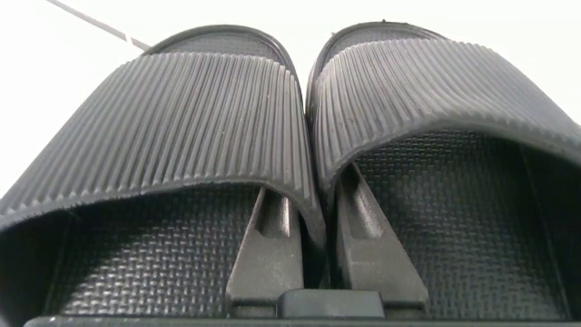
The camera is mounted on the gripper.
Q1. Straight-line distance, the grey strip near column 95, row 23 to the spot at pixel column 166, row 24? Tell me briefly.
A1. The distance is about 93 mm.

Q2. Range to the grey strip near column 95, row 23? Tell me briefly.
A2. 339 mm from the camera.

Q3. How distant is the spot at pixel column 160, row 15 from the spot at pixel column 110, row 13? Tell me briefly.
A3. Best guess: 64 mm.

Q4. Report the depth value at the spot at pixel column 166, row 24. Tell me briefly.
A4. 319 mm, roughly.

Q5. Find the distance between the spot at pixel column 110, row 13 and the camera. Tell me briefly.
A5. The depth is 337 mm.

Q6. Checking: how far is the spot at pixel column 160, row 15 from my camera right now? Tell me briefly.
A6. Roughly 325 mm.

